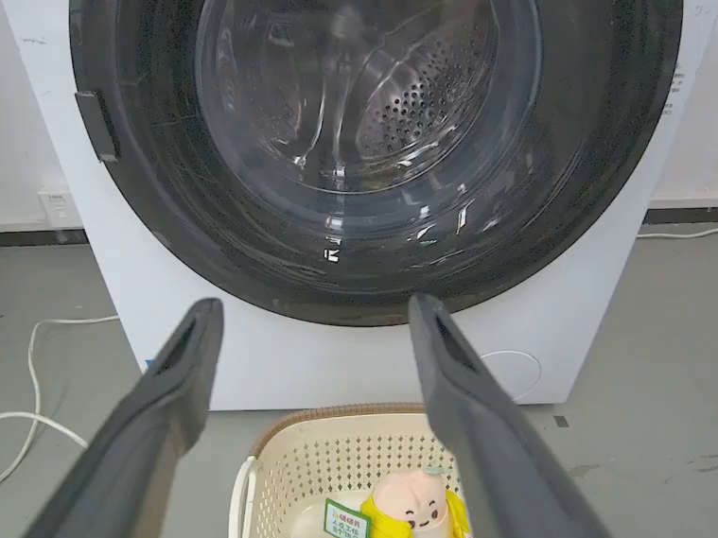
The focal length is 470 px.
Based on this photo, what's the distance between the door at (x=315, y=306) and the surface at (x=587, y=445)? 45.0 cm
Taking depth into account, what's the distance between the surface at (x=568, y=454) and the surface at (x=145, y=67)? 68.8 cm
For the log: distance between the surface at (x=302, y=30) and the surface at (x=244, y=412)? 52.4 cm
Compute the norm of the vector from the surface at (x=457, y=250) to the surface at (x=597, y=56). 19.8 cm
